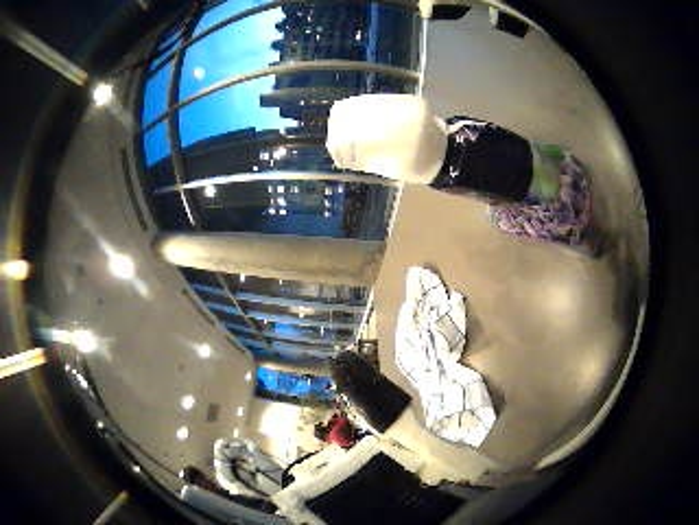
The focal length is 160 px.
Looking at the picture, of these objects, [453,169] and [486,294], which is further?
[486,294]

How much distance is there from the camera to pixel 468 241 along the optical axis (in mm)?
286

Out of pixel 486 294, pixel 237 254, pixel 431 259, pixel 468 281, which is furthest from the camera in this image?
pixel 237 254

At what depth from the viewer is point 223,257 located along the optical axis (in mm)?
1773

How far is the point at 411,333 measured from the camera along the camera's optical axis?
359 mm

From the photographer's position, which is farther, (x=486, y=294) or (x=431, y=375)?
(x=431, y=375)

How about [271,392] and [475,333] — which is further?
[271,392]

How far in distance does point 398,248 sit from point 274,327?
201.04 inches

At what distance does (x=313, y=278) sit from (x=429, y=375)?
5.790 feet

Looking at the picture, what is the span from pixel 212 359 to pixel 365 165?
561.8 centimetres

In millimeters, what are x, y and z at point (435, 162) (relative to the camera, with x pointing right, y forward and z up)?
(41, 65, 45)

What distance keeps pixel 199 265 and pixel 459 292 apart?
2.81m

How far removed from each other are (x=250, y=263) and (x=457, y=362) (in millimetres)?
2098

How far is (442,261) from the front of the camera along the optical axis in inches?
14.83

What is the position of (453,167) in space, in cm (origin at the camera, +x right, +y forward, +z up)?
(5.1, 6.5, 4.4)

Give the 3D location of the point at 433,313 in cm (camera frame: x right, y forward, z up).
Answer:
(19.4, 34.3, -12.7)

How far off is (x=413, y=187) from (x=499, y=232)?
429 mm

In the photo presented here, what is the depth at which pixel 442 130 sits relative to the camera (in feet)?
0.17

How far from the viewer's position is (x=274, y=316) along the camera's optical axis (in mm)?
3976

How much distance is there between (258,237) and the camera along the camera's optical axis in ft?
6.18

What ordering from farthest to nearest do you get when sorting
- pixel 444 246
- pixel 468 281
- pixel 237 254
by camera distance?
pixel 237 254 → pixel 444 246 → pixel 468 281

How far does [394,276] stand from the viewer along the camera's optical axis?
0.74m

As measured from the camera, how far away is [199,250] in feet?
5.72
